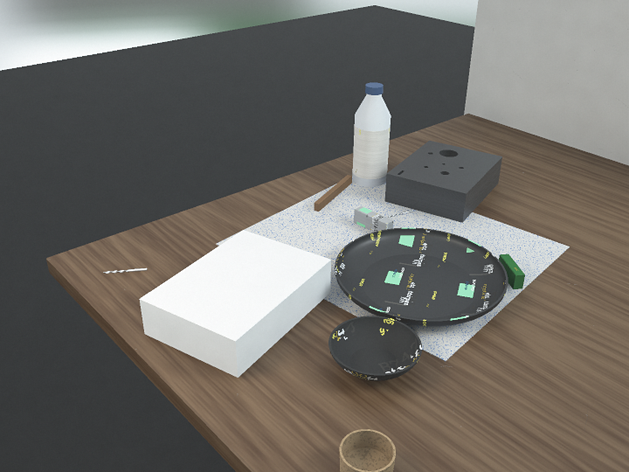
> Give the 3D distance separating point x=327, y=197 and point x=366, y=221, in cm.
10.3
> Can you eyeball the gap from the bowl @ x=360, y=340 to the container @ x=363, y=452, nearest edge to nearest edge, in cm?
7.7
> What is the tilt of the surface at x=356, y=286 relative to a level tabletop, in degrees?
16
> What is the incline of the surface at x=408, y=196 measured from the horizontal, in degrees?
90
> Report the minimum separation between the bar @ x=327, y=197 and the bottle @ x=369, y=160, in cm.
0.5
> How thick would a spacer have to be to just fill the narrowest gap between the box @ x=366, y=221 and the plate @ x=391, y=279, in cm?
1.7
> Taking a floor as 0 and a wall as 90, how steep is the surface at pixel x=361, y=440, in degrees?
88
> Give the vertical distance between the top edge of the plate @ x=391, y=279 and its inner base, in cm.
2.4
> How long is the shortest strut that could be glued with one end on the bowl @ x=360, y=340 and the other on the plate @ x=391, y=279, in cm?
1.0
